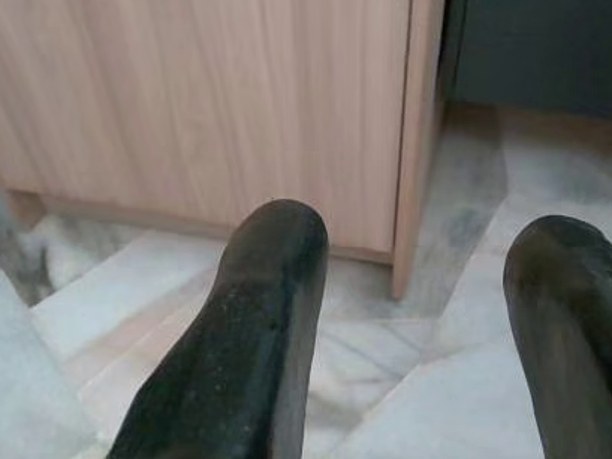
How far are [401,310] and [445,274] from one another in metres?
0.091

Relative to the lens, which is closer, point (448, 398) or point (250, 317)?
point (250, 317)

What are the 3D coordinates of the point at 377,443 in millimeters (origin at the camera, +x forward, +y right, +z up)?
(672, 80, -238)

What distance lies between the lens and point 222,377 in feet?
0.203

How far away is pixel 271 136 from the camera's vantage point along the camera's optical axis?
671 mm

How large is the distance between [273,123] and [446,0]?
0.810ft

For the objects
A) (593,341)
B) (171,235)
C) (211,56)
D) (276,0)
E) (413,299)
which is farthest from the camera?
(171,235)

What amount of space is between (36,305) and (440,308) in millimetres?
531

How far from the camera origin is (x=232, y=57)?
0.613m

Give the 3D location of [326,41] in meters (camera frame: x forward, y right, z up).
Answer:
(0.569, 0.020, 0.177)

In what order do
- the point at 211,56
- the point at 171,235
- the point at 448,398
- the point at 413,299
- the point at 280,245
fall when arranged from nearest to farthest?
the point at 280,245, the point at 211,56, the point at 448,398, the point at 413,299, the point at 171,235

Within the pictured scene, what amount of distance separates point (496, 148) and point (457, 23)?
403 mm

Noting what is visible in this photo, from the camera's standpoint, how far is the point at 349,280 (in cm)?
84.2

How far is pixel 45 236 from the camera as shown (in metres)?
0.926

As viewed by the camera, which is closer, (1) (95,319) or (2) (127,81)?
(2) (127,81)

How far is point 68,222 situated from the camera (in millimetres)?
947

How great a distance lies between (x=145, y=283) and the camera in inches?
33.69

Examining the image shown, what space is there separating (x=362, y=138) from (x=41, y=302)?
493 millimetres

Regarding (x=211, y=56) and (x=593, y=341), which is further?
(x=211, y=56)

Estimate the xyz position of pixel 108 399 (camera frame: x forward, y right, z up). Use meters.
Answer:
(0.732, -0.226, -0.197)

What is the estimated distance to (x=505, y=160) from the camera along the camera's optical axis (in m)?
1.020

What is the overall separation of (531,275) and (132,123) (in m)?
0.681

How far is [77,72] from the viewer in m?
0.688
